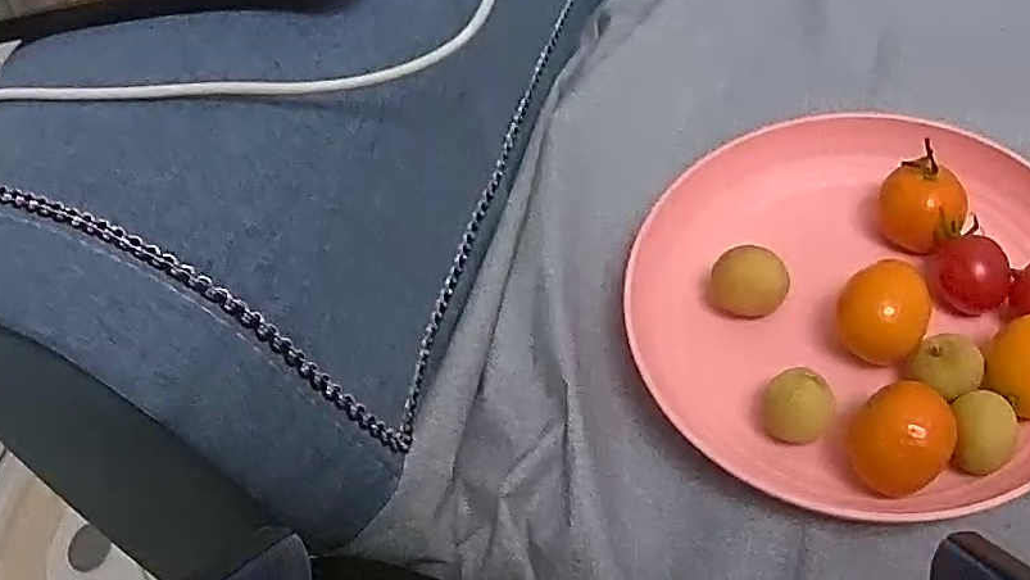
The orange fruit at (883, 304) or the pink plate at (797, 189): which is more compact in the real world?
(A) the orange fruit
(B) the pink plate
A
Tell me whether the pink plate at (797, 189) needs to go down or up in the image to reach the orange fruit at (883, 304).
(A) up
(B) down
B
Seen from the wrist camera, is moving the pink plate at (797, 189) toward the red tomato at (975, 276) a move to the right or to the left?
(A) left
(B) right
B
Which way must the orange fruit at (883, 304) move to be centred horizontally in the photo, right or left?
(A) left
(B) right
A
